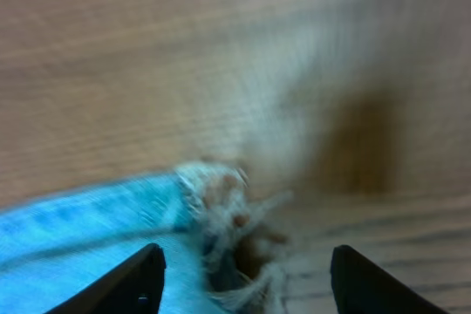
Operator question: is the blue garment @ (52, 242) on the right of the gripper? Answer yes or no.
No.
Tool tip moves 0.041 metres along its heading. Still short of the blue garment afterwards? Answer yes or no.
Yes.
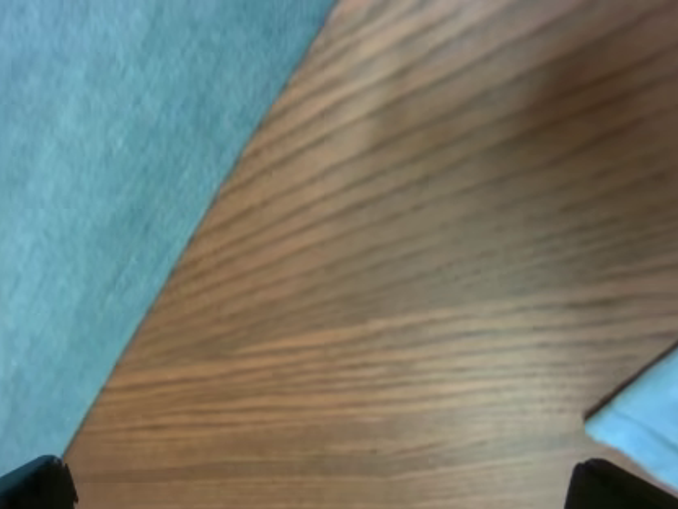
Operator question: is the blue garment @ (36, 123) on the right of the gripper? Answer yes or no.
No.
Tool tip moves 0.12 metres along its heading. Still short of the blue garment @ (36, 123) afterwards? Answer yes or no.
Yes.
